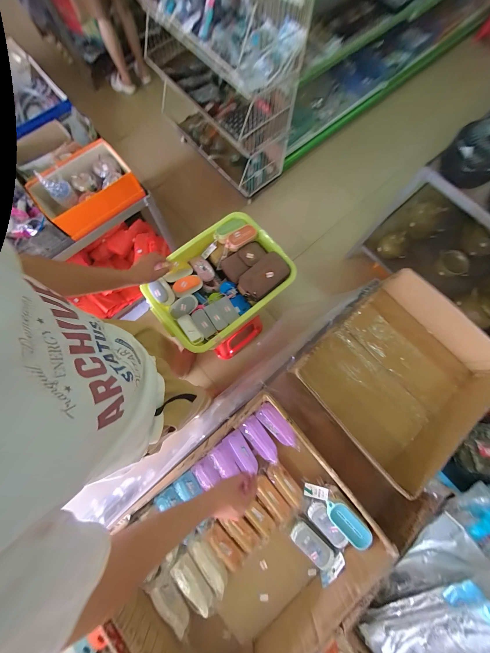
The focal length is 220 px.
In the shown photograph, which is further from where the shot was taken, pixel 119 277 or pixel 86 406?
pixel 119 277

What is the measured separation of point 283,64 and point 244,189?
0.627 m

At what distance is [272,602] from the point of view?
0.601 m

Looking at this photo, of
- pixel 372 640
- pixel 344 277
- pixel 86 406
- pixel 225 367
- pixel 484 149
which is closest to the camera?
pixel 86 406

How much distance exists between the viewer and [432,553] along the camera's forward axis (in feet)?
1.722

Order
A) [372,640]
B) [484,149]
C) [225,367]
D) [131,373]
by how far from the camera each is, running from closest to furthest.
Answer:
[131,373], [372,640], [484,149], [225,367]

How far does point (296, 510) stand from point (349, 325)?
590 millimetres

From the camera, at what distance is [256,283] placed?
763 millimetres

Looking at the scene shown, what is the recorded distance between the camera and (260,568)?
0.627 metres

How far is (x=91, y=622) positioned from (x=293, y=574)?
0.582 m

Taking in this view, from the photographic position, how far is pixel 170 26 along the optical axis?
1209mm

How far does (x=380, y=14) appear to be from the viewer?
1.244 m

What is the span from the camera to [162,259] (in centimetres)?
70.0

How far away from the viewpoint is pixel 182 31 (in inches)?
46.78

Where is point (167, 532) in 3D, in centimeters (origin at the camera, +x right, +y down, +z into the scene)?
(-14.6, 38.7, 40.8)

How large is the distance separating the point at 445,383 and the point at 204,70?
2.319 m

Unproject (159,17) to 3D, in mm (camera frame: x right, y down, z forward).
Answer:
(-507, -1837, 1287)

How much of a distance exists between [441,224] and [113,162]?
1708 millimetres

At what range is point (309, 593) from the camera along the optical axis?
0.603 metres

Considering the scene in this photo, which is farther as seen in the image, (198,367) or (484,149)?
(198,367)

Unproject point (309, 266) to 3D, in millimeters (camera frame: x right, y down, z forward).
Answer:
(601, -560, 2014)

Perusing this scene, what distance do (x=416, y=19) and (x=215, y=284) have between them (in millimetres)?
2097

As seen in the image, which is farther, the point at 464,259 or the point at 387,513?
the point at 464,259
